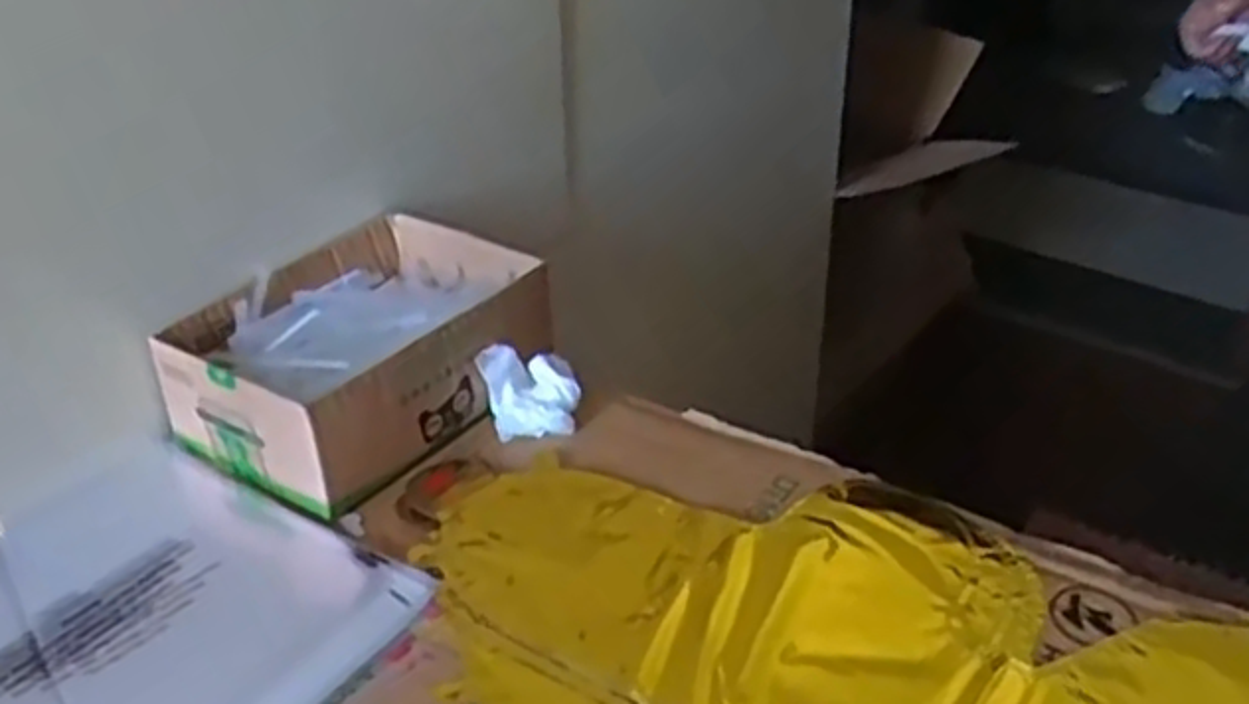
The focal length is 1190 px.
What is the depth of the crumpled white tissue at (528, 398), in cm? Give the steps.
Opposite edges: (487, 391), (581, 391)
Actual size ≈ 5.2 cm
Apparent size = 581 - 487 = 94 px
Depth = focal length × actual size / apparent size = 1190 × 5.2 / 94 = 65.8 cm
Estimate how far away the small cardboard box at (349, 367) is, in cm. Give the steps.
Opposite edges: (187, 449), (537, 257)
Actual size ≈ 22.2 cm
Apparent size = √((537 - 187)² + (449 - 257)²) = 399 px
Depth = focal length × actual size / apparent size = 1190 × 22.2 / 399 = 66.2 cm
